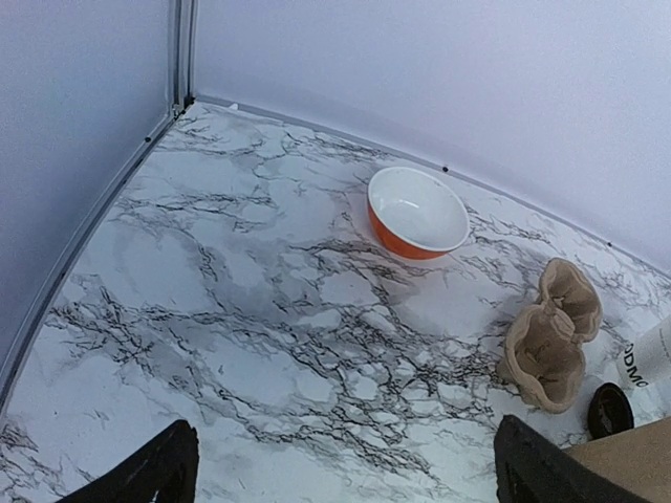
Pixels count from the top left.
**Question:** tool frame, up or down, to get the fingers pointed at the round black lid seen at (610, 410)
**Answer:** down

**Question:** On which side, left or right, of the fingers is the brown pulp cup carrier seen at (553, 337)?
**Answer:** right

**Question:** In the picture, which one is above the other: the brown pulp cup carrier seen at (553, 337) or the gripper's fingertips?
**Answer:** the brown pulp cup carrier seen at (553, 337)

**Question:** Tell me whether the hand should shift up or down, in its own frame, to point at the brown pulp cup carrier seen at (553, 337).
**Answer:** down

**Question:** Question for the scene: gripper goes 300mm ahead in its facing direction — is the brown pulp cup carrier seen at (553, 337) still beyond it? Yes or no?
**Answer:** no

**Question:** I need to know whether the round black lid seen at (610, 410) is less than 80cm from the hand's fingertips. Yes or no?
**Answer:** yes

